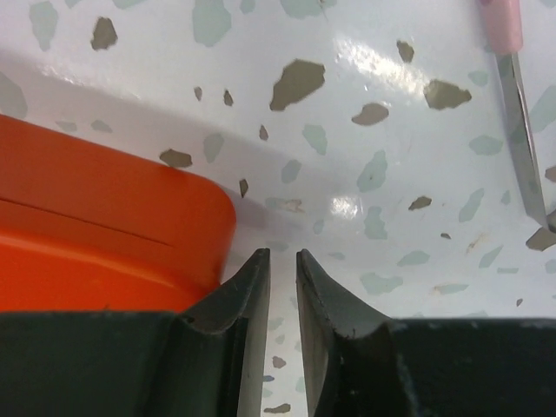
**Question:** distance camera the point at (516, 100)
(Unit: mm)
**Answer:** approximately 134 mm

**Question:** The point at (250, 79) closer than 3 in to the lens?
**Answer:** no

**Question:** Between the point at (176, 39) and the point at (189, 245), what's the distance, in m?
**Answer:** approximately 0.076 m

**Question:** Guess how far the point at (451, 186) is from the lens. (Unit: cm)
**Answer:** approximately 15.2 cm

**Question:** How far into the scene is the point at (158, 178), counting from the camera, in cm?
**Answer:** approximately 13.9 cm

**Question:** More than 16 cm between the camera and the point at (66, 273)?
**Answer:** no

